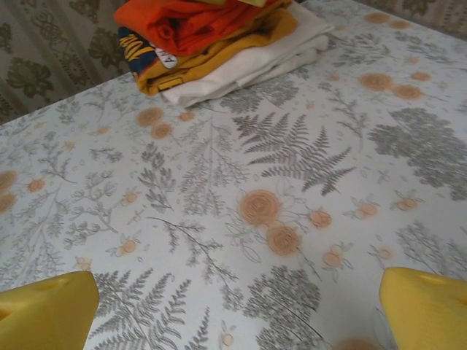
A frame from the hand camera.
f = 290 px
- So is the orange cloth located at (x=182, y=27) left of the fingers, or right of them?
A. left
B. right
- A. left
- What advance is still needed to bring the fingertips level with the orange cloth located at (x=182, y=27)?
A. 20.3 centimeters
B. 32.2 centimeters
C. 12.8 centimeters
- B. 32.2 centimeters
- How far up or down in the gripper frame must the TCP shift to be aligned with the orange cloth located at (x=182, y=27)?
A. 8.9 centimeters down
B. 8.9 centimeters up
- B. 8.9 centimeters up
